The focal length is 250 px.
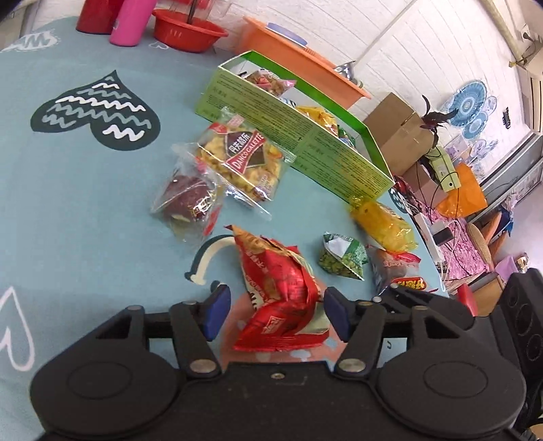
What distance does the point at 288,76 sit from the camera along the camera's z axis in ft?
1.31

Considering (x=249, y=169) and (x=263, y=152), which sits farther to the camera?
(x=263, y=152)

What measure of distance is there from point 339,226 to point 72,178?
0.934ft

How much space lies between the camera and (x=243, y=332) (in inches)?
5.25

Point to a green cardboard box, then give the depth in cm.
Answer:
[291, 129], 27.8 cm

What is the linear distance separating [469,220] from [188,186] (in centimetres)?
281.6

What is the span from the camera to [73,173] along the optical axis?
14.3cm

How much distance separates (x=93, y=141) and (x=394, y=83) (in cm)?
94.1

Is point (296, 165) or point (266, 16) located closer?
point (296, 165)

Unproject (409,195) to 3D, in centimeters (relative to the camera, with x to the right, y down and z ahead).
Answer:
(51.0, -14.2, 88.2)

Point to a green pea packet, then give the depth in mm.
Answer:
(343,259), 220 mm

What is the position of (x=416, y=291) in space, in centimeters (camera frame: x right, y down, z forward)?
(11.9, 5.1, 18.9)

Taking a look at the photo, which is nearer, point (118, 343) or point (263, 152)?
point (118, 343)

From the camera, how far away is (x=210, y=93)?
0.25 metres

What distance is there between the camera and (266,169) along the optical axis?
0.24 m

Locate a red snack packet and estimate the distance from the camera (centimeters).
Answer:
[281,295], 13.8 centimeters

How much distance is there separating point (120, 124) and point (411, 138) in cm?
90.7

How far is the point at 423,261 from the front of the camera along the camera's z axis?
1.345 ft

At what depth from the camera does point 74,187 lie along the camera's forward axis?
13.9cm

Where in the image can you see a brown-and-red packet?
(395, 267)

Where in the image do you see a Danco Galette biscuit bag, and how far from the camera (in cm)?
[241,159], 22.1 cm

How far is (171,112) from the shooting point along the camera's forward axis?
25.0cm

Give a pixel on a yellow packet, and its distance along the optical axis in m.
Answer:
[383,221], 0.285 m
